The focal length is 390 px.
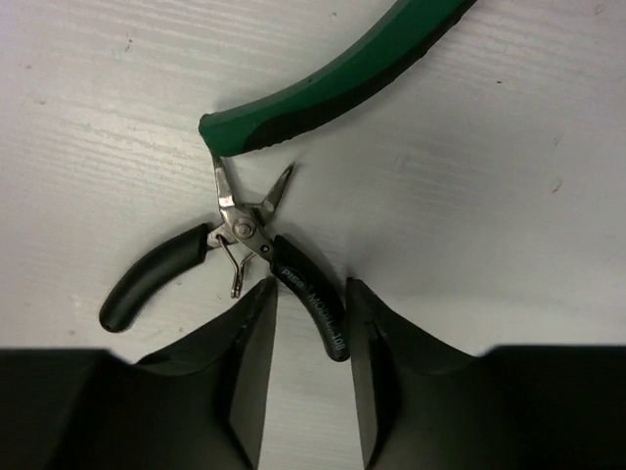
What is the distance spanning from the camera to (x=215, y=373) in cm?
6.6

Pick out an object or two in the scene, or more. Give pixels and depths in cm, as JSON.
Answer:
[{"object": "green-handled pliers", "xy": [333, 88], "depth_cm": 9.8}, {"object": "black-handled pliers", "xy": [235, 240], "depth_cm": 13.5}]

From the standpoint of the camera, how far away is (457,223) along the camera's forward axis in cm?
13.2

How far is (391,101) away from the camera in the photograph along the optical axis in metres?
0.112

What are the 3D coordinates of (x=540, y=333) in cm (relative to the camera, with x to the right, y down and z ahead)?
(9.5, 4.1, 15.8)

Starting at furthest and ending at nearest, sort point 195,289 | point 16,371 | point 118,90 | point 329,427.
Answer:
1. point 329,427
2. point 195,289
3. point 118,90
4. point 16,371

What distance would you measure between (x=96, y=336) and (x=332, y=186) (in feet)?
0.398

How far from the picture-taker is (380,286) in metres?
0.147

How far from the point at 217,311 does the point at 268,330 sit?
0.032 meters

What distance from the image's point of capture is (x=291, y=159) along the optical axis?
4.79 inches

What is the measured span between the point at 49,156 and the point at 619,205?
7.40 inches

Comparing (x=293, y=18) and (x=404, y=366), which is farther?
(x=293, y=18)

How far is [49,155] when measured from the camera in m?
0.123

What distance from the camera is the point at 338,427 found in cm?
19.3

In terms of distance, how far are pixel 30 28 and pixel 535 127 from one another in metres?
0.146

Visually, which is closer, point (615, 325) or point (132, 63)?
point (132, 63)

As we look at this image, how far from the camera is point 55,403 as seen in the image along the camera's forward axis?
3.2cm

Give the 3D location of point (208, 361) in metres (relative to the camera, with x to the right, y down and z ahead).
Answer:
(-0.018, 0.023, 0.070)
